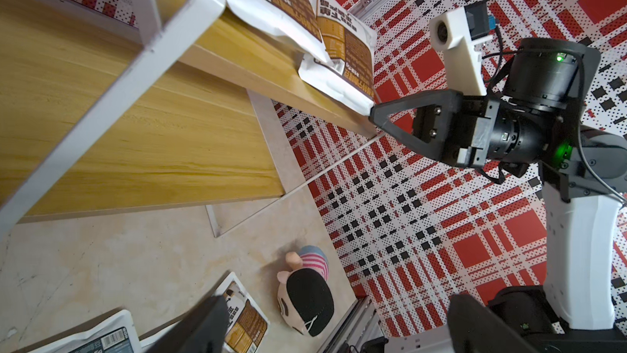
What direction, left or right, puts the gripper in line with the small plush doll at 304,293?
left

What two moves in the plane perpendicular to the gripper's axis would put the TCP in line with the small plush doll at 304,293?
left: 6.0cm, down: 32.6cm

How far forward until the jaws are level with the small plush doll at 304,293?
25.8cm

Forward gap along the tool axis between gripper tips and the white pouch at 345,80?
16.7cm

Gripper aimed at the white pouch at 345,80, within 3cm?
no

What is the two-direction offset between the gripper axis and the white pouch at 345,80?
right: 0.7cm, up: 4.6cm

